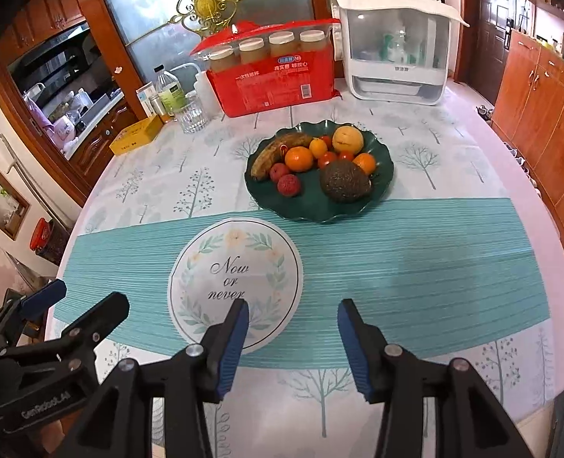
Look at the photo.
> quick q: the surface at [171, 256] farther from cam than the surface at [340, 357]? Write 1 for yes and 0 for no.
1
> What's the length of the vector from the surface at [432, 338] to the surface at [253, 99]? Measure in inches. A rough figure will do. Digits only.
23
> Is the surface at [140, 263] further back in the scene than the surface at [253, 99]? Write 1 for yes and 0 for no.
0
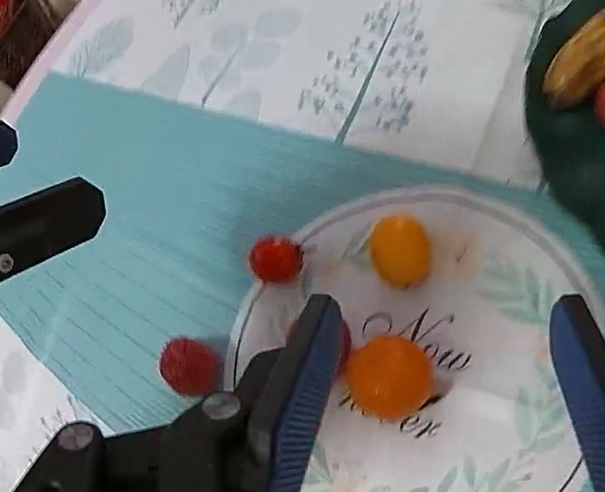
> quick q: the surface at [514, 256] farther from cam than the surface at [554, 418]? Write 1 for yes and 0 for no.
1
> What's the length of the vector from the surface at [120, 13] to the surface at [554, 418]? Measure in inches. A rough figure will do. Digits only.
22
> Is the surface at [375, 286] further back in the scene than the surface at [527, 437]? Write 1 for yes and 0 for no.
1
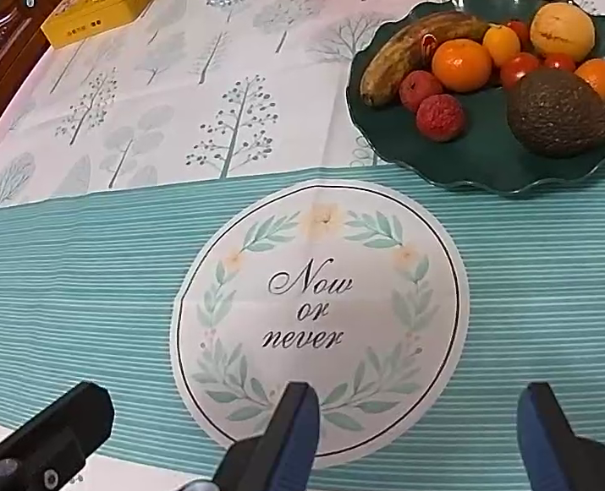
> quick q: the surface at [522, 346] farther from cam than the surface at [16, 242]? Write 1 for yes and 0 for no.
0
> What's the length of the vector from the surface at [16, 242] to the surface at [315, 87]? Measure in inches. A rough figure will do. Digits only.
14
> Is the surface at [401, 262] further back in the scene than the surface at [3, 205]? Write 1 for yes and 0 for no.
0
